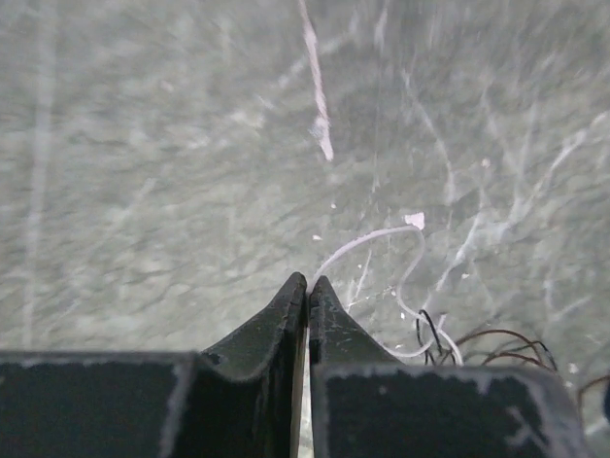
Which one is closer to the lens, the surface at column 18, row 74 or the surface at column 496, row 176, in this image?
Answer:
It's the surface at column 496, row 176.
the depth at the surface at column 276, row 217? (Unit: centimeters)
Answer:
27.3 cm.
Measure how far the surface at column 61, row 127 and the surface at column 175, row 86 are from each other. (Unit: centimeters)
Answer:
It's about 8.7 cm.
